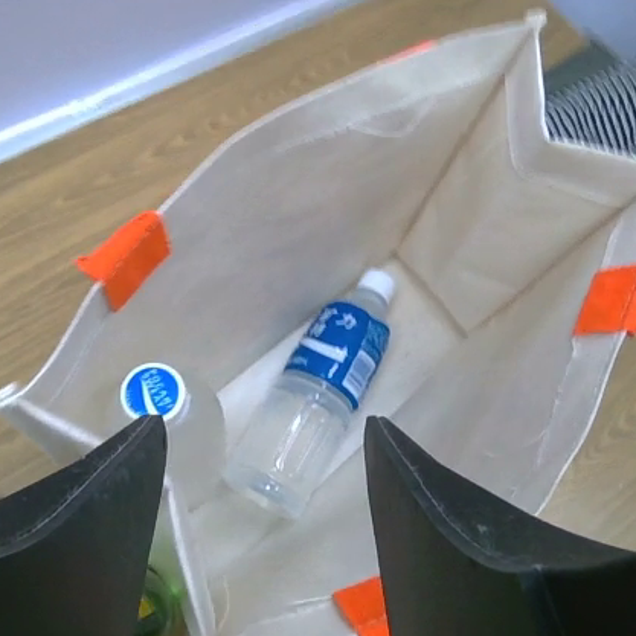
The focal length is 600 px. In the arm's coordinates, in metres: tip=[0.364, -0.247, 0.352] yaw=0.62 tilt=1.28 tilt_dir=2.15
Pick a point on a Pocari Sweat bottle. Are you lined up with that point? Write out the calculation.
Pocari Sweat bottle: at (287, 447)
Spot straight below the gripper: (234, 544)
Error right in the image ≈ 0.035 m
Error up in the image ≈ 0.062 m
Image right, in the arm's axes = (cos(yaw), sin(yaw)) = (cos(0.62), sin(0.62)) = (0.814, 0.581)
Image up, in the arm's axes = (-sin(yaw), cos(yaw)) = (-0.581, 0.814)
Move = error right · image right + error up · image up = 0.035 · (0.814, 0.581) + 0.062 · (-0.581, 0.814) = (-0.008, 0.071) m
New position = tip + move = (0.364, -0.247) + (-0.008, 0.071) = (0.356, -0.176) m
Length of the move = √((-0.008)² + 0.071²) = 0.071 m
Lined up (within 0.02 m)? 0.071 ≥ 0.02, so no
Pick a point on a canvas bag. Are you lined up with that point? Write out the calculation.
Canvas bag: at (418, 168)
Spot straight below the gripper: (234, 544)
Error right in the image ≈ 0.109 m
Error up in the image ≈ 0.220 m
Image right, in the arm's axes = (cos(yaw), sin(yaw)) = (cos(0.62), sin(0.62)) = (0.814, 0.581)
Image up, in the arm's axes = (-sin(yaw), cos(yaw)) = (-0.581, 0.814)
Move = error right · image right + error up · image up = 0.109 · (0.814, 0.581) + 0.220 · (-0.581, 0.814) = (-0.039, 0.242) m
New position = tip + move = (0.364, -0.247) + (-0.039, 0.242) = (0.325, -0.005) m
Length of the move = √((-0.039)² + 0.242²) = 0.245 m
Lined up (within 0.02 m)? 0.245 ≥ 0.02, so no
